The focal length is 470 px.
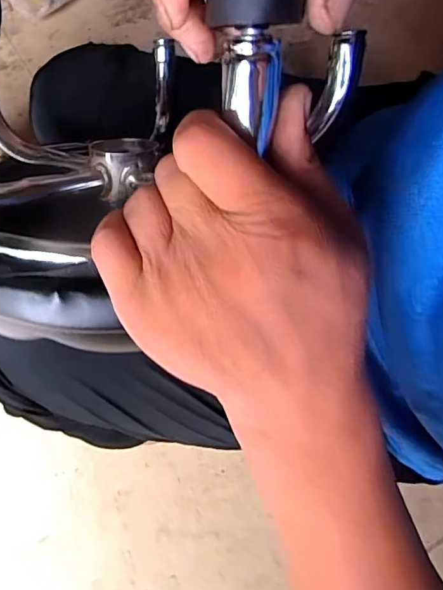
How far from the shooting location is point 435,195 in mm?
275

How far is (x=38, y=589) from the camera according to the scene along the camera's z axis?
0.74 meters

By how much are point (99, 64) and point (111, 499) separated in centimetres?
66.6

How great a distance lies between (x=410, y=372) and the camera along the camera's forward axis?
33.6 centimetres

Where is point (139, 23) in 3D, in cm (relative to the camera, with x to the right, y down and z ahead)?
(-16.8, -55.7, 86.1)

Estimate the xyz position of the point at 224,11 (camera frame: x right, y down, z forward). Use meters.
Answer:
(0.000, -0.099, 0.152)

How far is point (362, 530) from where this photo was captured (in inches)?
9.25

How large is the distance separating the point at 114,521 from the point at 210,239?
28.60 inches

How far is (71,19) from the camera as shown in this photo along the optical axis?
0.81 meters

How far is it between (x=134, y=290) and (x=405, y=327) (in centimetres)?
20.1

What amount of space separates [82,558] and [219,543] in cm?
21.1

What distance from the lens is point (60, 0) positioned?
79.8cm

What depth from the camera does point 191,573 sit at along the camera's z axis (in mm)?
787

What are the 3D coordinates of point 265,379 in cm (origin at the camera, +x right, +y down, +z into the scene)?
(1.4, 3.1, 20.6)

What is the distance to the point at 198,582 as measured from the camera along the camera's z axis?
789 mm

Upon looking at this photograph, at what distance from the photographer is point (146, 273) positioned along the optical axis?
188mm
